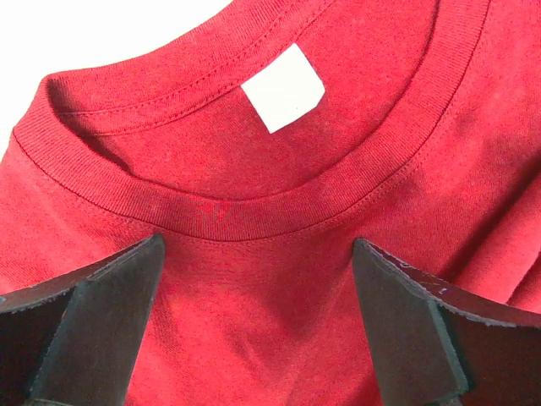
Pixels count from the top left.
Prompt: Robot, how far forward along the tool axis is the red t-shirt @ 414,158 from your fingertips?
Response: Looks like 2.2 centimeters.

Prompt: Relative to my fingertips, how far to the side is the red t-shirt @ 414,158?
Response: Best guess: 6.6 centimeters to the right.

